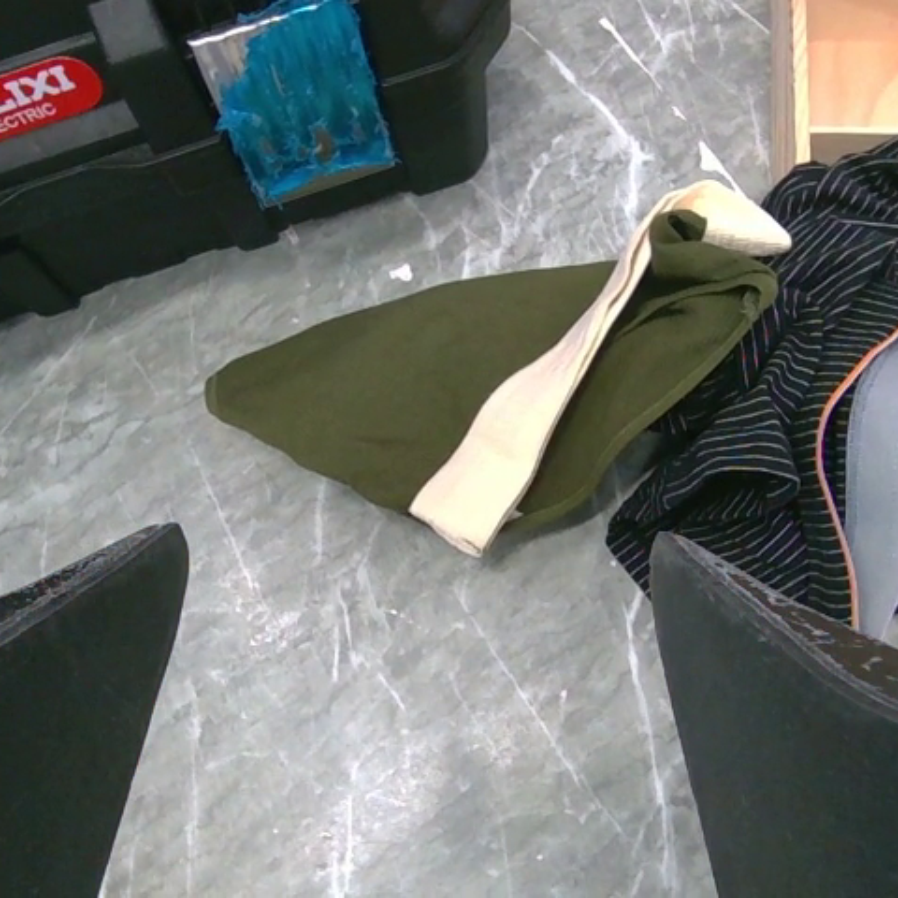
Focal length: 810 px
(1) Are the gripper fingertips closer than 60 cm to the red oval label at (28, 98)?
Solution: Yes
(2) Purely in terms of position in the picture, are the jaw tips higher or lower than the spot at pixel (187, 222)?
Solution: In the picture, the jaw tips appear lower than the spot at pixel (187, 222).
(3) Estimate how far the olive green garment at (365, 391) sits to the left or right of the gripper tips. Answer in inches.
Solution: 1.4 in left to line up with the olive green garment at (365, 391).
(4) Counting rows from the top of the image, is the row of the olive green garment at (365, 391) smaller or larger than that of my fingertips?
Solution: The row number is smaller for the olive green garment at (365, 391).
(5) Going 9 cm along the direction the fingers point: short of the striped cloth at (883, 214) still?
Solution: Yes
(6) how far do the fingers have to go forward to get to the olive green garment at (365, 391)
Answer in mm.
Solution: 190 mm in the pointing direction.
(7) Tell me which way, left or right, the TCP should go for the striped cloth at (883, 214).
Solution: For the striped cloth at (883, 214), it's right.
